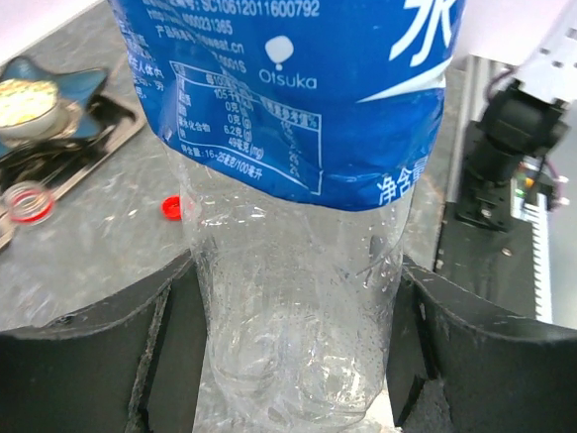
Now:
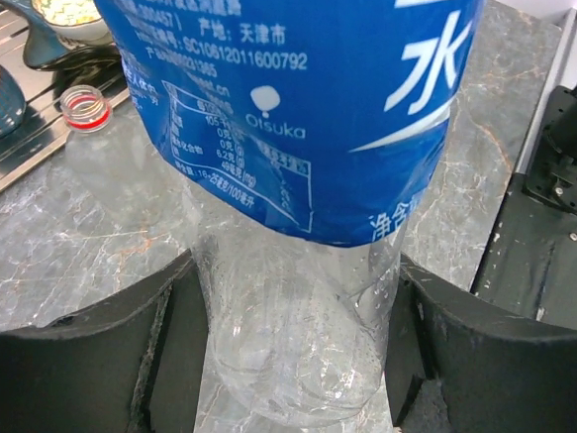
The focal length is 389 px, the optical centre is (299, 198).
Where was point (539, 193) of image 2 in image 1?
[470, 217]
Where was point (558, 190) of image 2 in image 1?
[486, 212]
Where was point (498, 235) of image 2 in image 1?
[441, 261]
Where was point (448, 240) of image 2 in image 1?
hidden
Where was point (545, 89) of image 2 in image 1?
[460, 125]
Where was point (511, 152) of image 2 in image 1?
[440, 184]
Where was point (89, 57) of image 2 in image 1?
[32, 152]
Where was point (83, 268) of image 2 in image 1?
hidden
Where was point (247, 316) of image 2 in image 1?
moved
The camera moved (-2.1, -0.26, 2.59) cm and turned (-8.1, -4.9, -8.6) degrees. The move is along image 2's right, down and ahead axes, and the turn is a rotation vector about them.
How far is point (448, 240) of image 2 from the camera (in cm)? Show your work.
Same point in image 1: hidden, so can't triangulate
Depth ≈ 41.1 cm
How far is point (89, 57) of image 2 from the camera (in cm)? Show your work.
Same point in image 1: (32, 152)
Lens distortion: small
Corrected for the turn = (32, 152) rotated by (8.1, 4.9, 8.6) degrees = (84, 62)
Parallax in x = 84 - 89 = -5 px, too small to triangulate
Depth ≈ 45.7 cm
